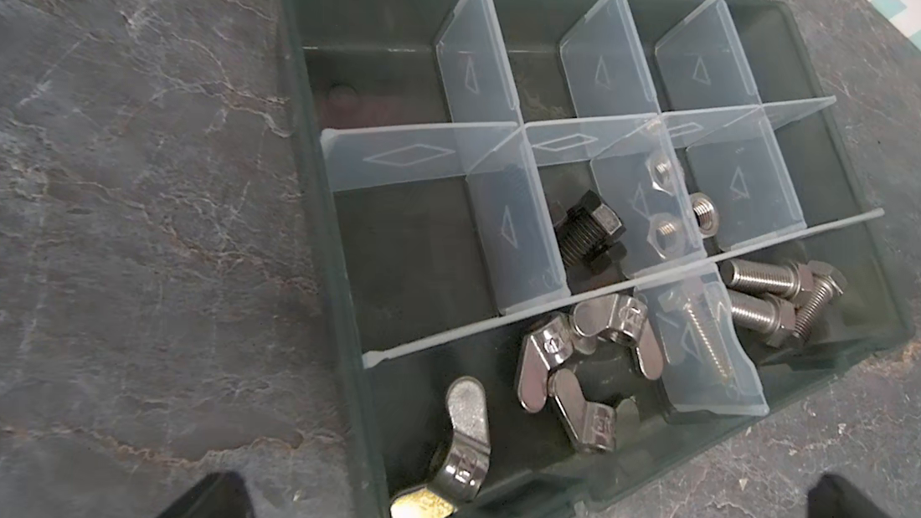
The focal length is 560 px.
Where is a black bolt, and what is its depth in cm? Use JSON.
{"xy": [590, 228], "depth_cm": 25.2}
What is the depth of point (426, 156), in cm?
21.8
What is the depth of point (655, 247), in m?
0.26
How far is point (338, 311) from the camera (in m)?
0.17
